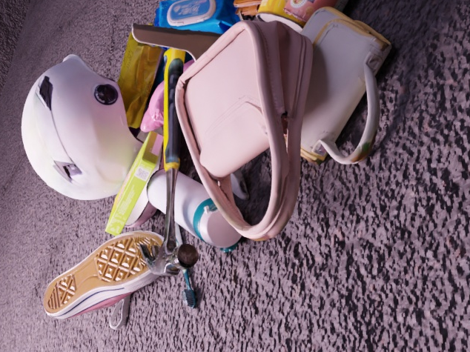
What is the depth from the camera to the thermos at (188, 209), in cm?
94.9
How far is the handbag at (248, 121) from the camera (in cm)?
77.8
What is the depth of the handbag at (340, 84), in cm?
77.3
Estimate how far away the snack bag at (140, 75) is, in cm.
127.4
